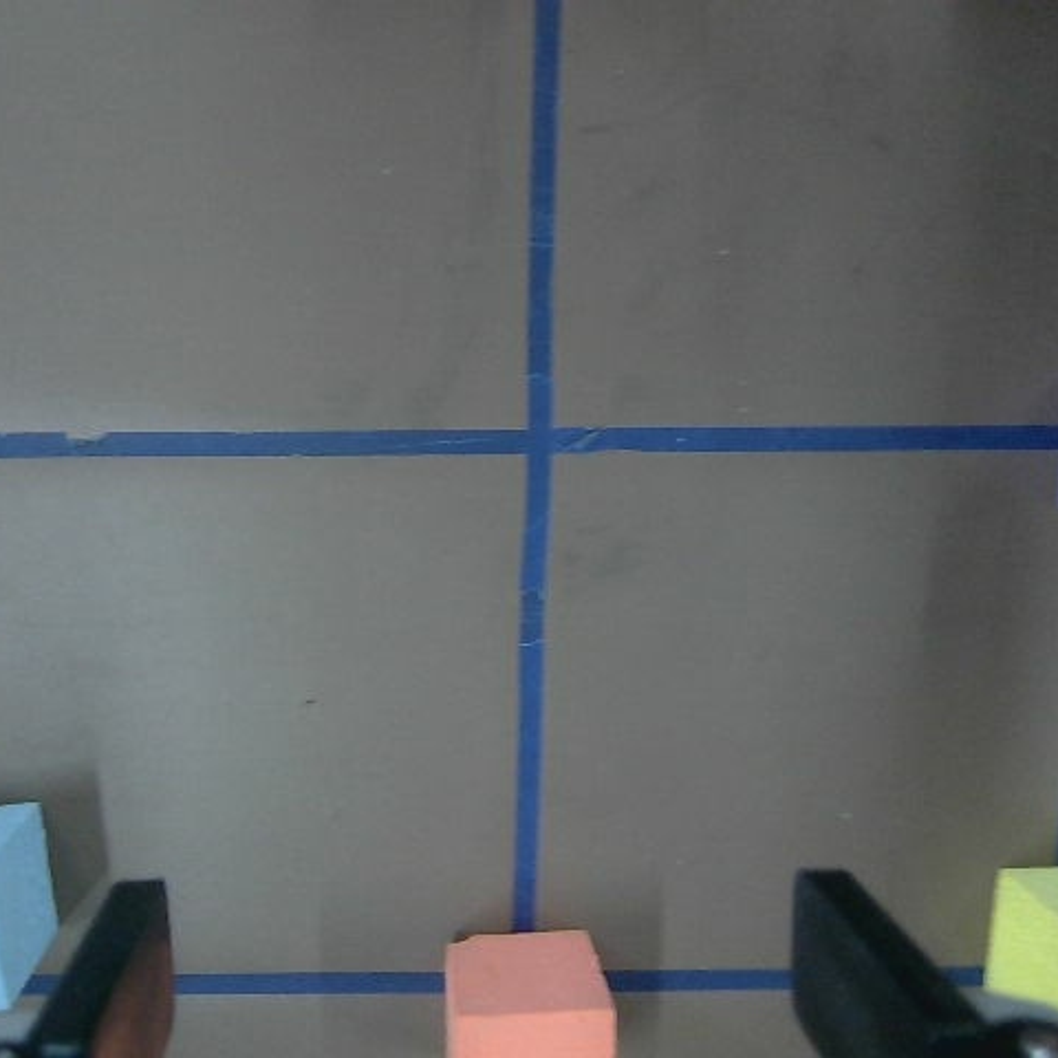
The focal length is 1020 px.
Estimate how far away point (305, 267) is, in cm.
40.3
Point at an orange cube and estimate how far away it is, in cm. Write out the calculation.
Pixel: (523, 992)
Edge pixels: (446, 994), (609, 994)
Size in pixels = 609 - 446 = 163 px
Actual size ≈ 6.4 cm
Depth = focal length · actual size / size in pixels = 1020 · 6.4 / 163 = 40.0 cm
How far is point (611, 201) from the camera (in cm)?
39.9
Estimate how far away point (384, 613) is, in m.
0.426
